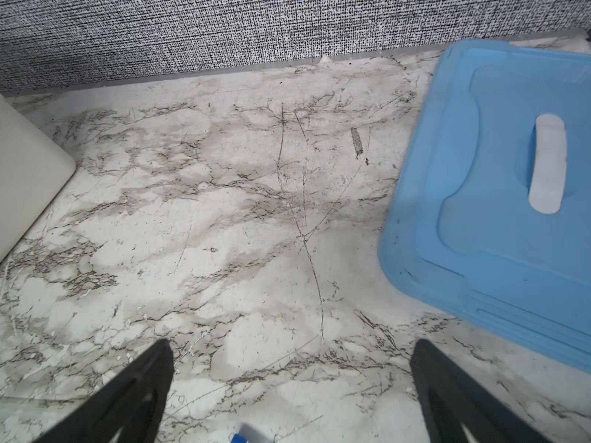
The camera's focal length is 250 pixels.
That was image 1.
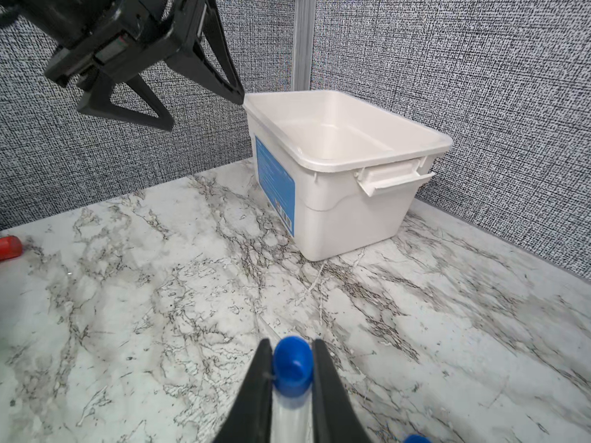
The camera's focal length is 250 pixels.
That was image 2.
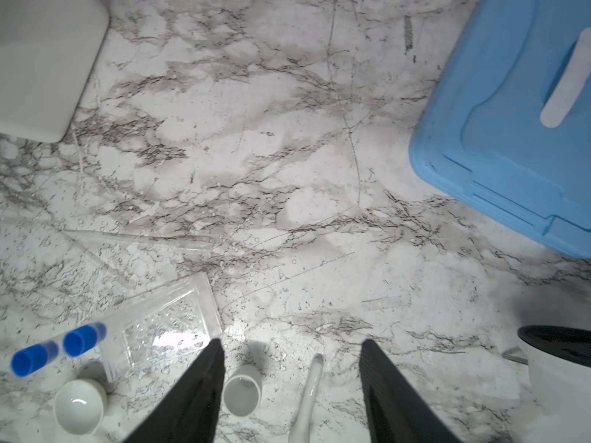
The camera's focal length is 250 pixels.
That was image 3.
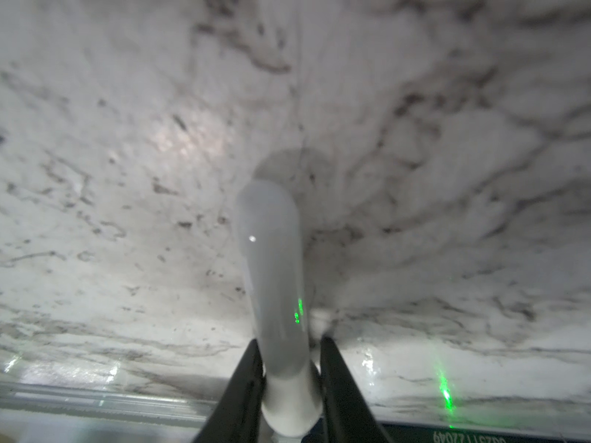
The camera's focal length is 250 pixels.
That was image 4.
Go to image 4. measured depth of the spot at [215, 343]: 10.3 cm
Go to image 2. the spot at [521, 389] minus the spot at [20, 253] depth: -9.6 cm
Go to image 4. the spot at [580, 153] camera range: 4.2 cm
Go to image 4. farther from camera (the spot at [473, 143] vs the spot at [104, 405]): the spot at [104, 405]
